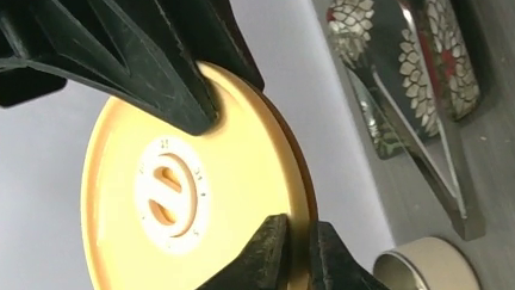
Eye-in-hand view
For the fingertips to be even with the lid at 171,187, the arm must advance 3.2 cm.
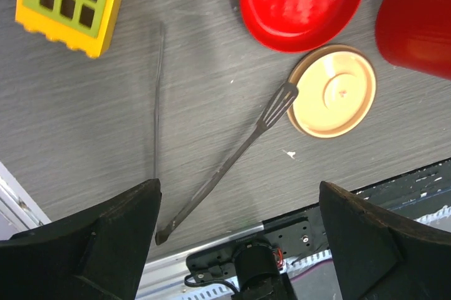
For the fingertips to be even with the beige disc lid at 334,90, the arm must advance 18.1 cm.
